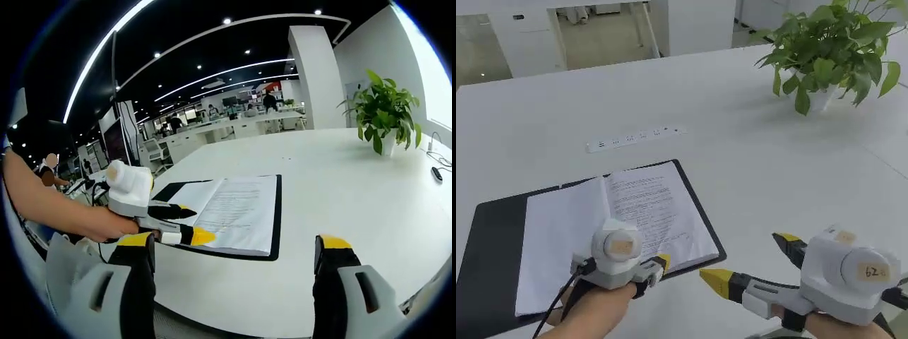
(1) what depth is the folder near (233, 205) at
Spell it out.
Solution: thirty-eight centimetres
(2) From where this photo was taken, how far away is pixel (234, 290)? Spell it out.
Solution: eighteen centimetres
(3) Looking at this photo, what's the depth of pixel (213, 149)? Spell it out.
Solution: one hundred six centimetres
